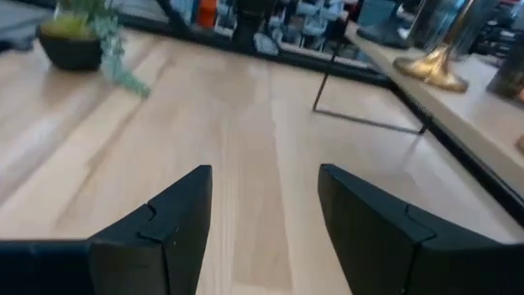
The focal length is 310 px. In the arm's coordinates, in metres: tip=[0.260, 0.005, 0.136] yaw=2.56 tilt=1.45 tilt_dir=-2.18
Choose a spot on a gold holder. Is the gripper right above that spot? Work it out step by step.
Gold holder: pixel (429, 68)
Where the gripper would land: below the picture
Offset right in the picture ≈ 0.163 m
Offset up in the picture ≈ 0.181 m
Picture right, in the arm's axes = (cos(yaw), sin(yaw)) = (cos(2.56), sin(2.56)) = (-0.836, 0.549)
Picture up, in the arm's axes = (-sin(yaw), cos(yaw)) = (-0.549, -0.836)
Move = offset right · picture right + offset up · picture up = 0.163 · (-0.836, 0.549) + 0.181 · (-0.549, -0.836) = (-0.236, -0.062) m
Target = tip + move = (0.260, 0.005) + (-0.236, -0.062) = (0.024, -0.057) m
Distance to move = √((-0.236)² + (-0.062)²) = 0.244 m
Lined up (within 0.02 m)? 0.244 ≥ 0.02, so no
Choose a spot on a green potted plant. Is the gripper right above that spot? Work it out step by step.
Green potted plant: pixel (80, 38)
Where the gripper would land: below the picture
Offset right in the picture ≈ -0.219 m
Offset up in the picture ≈ 0.354 m
Picture right, in the arm's axes = (cos(yaw), sin(yaw)) = (cos(2.56), sin(2.56)) = (-0.836, 0.549)
Picture up, in the arm's axes = (-sin(yaw), cos(yaw)) = (-0.549, -0.836)
Move = offset right · picture right + offset up · picture up = -0.219 · (-0.836, 0.549) + 0.354 · (-0.549, -0.836) = (-0.011, -0.416) m
Target = tip + move = (0.260, 0.005) + (-0.011, -0.416) = (0.249, -0.411) m
Distance to move = √((-0.011)² + (-0.416)²) = 0.416 m
Lined up (within 0.02 m)? 0.416 ≥ 0.02, so no
